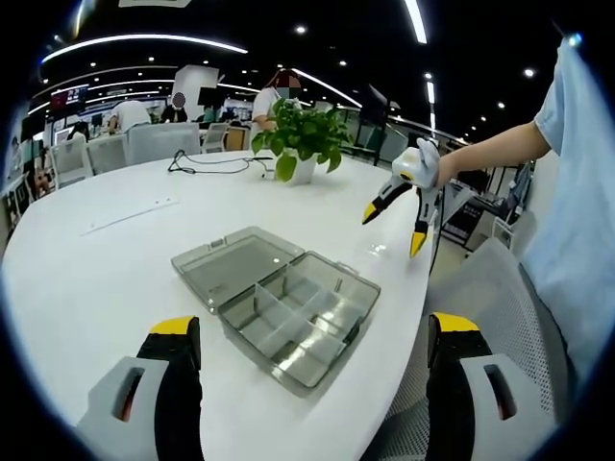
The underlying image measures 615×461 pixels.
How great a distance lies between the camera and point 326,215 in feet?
1.715

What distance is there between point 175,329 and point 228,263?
190 mm

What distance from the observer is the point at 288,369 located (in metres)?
0.168

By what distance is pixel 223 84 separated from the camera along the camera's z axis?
414.0cm

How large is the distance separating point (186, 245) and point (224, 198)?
22.7 cm

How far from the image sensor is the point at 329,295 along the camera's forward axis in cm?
27.7

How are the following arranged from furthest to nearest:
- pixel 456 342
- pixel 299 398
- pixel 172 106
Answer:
pixel 172 106 → pixel 299 398 → pixel 456 342

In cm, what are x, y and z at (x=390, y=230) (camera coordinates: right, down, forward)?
(21.2, 0.3, 52.6)

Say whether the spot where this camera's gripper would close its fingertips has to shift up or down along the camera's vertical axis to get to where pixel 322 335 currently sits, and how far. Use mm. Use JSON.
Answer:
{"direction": "down", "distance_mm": 39}

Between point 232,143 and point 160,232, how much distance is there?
409.9 centimetres

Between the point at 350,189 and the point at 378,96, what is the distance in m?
1.652

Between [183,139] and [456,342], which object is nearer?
[456,342]

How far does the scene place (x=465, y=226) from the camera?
2379mm

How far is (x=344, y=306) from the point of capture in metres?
0.262

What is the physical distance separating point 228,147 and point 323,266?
168.11 inches

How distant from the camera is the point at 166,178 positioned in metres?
0.562

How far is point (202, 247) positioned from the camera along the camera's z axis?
26.2cm

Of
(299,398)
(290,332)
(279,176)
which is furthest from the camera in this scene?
(279,176)

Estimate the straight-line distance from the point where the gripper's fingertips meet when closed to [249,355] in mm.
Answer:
115

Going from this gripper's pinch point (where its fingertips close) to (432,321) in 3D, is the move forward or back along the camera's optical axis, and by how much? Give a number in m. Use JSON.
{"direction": "back", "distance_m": 0.024}

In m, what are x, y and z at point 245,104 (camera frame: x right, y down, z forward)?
(-1.940, -3.607, 4.830)

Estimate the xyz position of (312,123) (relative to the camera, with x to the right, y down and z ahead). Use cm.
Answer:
(0.0, -34.3, 59.5)

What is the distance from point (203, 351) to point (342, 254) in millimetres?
289

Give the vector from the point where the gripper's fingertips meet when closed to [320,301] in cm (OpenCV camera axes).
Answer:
(0.7, 4.0, 14.9)

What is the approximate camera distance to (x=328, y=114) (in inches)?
24.36

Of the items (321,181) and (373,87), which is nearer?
(321,181)

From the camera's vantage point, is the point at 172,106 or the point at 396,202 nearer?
the point at 396,202
